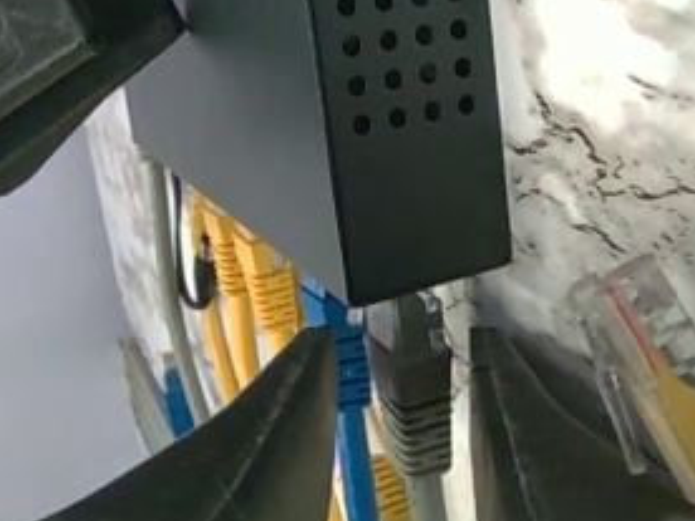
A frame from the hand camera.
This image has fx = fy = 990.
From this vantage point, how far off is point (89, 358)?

about 747 millimetres

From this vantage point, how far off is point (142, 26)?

about 180 millimetres

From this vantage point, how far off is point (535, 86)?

about 122 millimetres

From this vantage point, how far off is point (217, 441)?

about 102 millimetres

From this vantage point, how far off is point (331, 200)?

about 126 millimetres

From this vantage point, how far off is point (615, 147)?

about 109 millimetres

